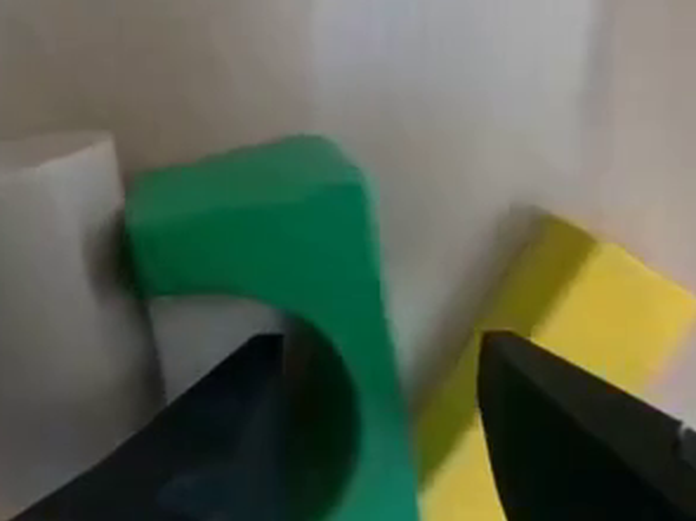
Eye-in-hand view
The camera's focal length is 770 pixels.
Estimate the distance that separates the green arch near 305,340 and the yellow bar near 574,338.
My estimate is 4.7 cm.
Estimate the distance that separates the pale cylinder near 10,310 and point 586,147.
My estimate is 9.1 cm.
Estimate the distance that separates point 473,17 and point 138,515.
My estimate is 8.7 cm.
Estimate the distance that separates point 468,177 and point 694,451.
My estimate is 6.1 cm.
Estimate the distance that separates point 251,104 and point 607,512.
My estimate is 7.1 cm.
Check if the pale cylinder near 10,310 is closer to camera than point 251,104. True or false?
True
